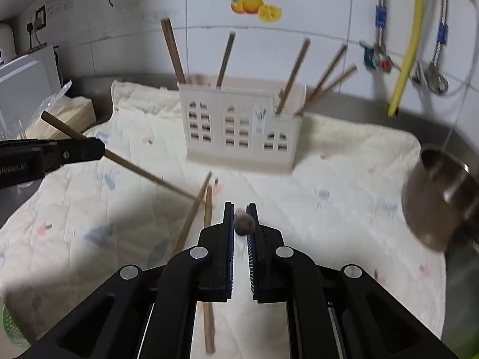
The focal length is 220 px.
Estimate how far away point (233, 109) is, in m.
0.320
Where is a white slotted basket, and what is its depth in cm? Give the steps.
Pixel: (232, 125)
Edges: (183, 118), (299, 128)
Size in the image = sqrt((299 - 183)^2 + (128 - 118)^2) = 116 px
True size ≈ 18.6 cm
Distance = focal length * true size / size in the image = 220 * 18.6 / 116 = 35.3 cm
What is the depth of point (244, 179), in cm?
36.1
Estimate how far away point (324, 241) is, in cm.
26.2
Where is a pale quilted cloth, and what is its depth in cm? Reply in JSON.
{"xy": [93, 218], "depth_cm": 27.6}
